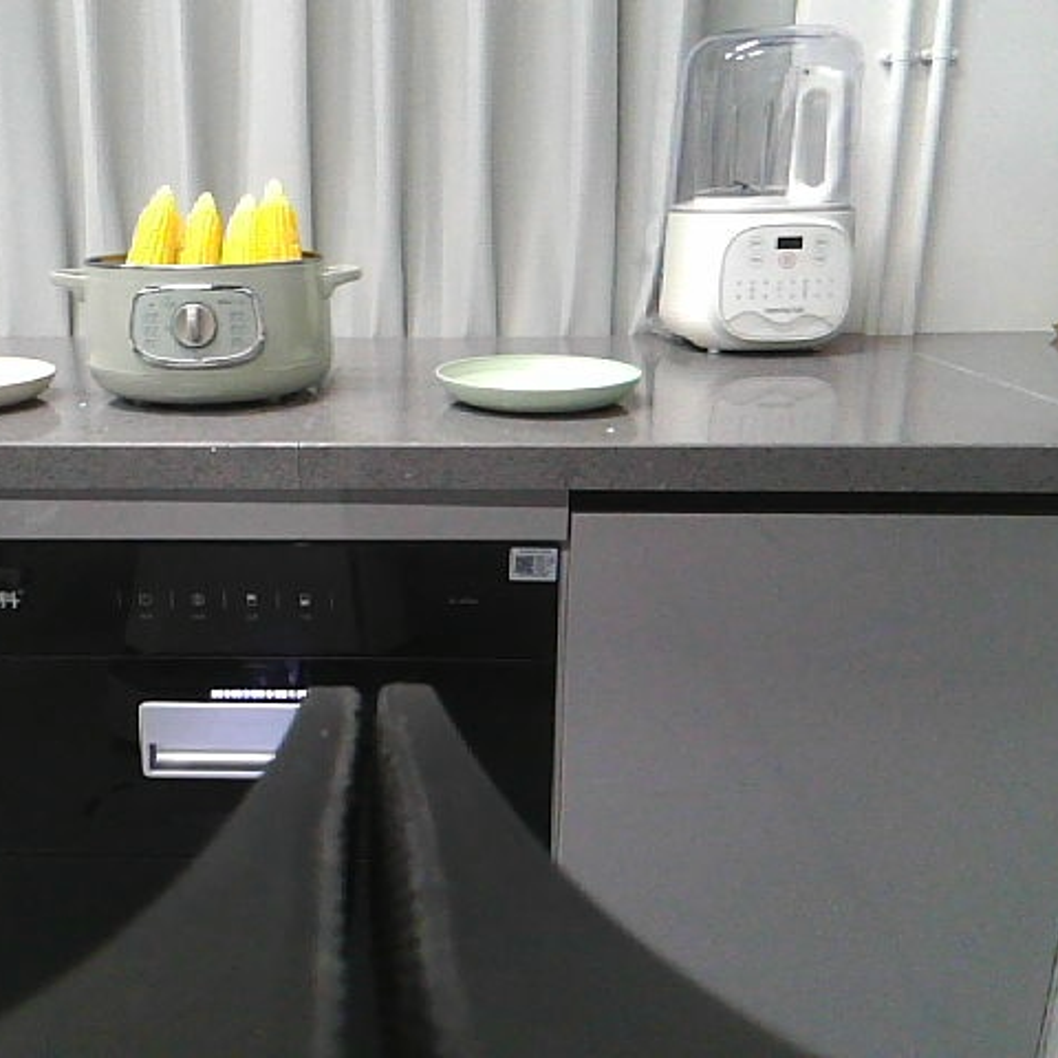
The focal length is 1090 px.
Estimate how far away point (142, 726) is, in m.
1.011
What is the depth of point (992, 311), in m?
1.482
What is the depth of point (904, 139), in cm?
141.8
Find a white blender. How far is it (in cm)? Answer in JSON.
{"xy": [761, 201], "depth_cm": 128.8}
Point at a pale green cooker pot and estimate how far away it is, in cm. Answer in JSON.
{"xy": [199, 331], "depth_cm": 98.5}
